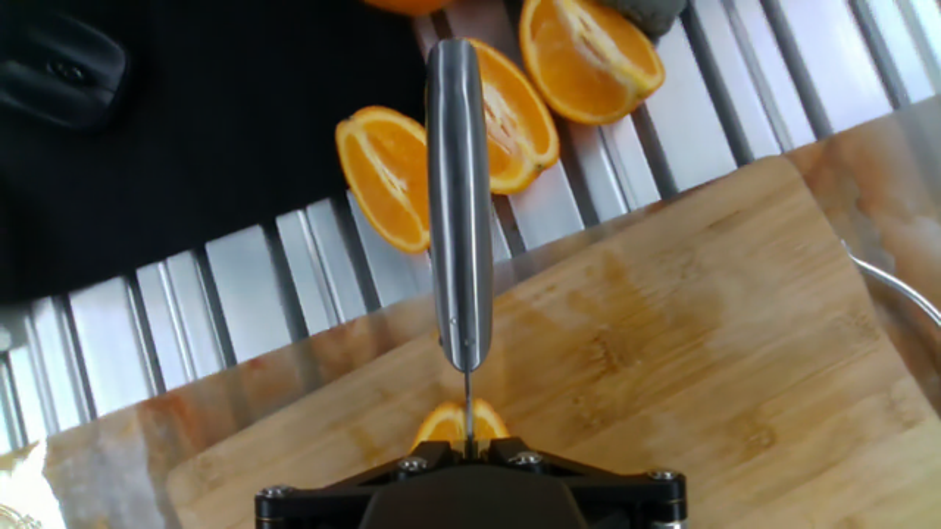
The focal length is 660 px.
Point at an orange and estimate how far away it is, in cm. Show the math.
Pixel: (590, 53)
Edges: (525, 62), (660, 62)
Size in pixels = 660 - 525 = 135 px
Real size ≈ 6.5 cm
Distance from the camera = focal length × real size / size in pixels = 660 × 6.5 / 135 = 31.8 cm
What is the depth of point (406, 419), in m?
0.317
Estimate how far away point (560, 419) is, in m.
0.310
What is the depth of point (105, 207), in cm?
36.0
